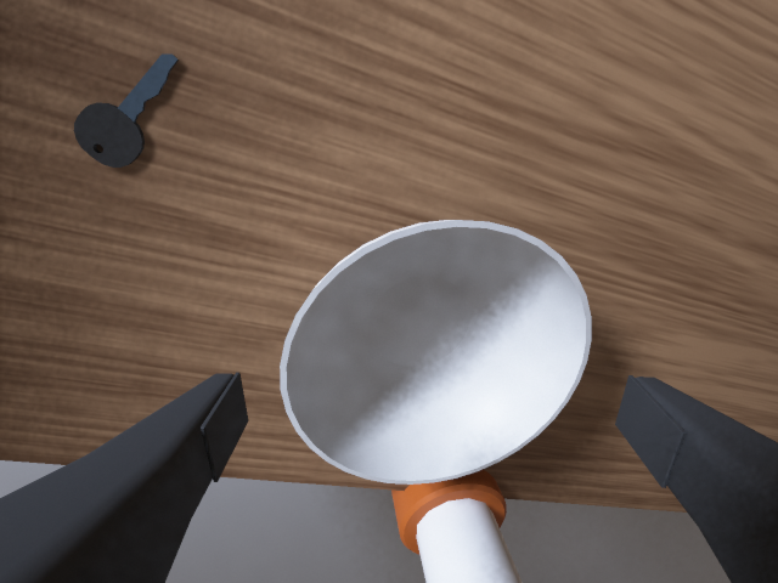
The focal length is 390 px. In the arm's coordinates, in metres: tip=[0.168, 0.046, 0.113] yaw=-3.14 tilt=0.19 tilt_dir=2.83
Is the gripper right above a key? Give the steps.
Key: pixel (122, 119)
Spot straight below the gripper: (377, 256)
Error right in the picture ≈ -0.111 m
Error up in the picture ≈ 0.065 m
Picture right, in the arm's axes = (cos(yaw), sin(yaw)) = (cos(-3.14), sin(-3.14)) = (-1.000, -0.002)
Picture up, in the arm's axes = (-sin(yaw), cos(yaw)) = (0.002, -1.000)
Move = error right × picture right + error up × picture up = -0.111 × (-1.000, -0.002) + 0.065 × (0.002, -1.000) = (0.111, -0.065) m
Goal = tip + move = (0.168, 0.046) + (0.111, -0.065) = (0.279, -0.019) m
Length of the move = √(0.111² + (-0.065)²) = 0.129 m
Lined up (within 0.02 m)? 0.129 ≥ 0.02, so no
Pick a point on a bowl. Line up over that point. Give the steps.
Bowl: pixel (435, 351)
Spot straight below the gripper: (377, 256)
Error right in the picture ≈ 0.039 m
Error up in the picture ≈ -0.074 m
Picture right, in the arm's axes = (cos(yaw), sin(yaw)) = (cos(-3.14), sin(-3.14)) = (-1.000, -0.002)
Picture up, in the arm's axes = (-sin(yaw), cos(yaw)) = (0.002, -1.000)
Move = error right × picture right + error up × picture up = 0.039 × (-1.000, -0.002) + (-0.074) × (0.002, -1.000) = (-0.039, 0.074) m
Goal = tip + move = (0.168, 0.046) + (-0.039, 0.074) = (0.129, 0.120) m
Length of the move = √((-0.039)² + 0.074²) = 0.084 m
Lined up before the move (within 0.02 m)? 0.084 ≥ 0.02, so no
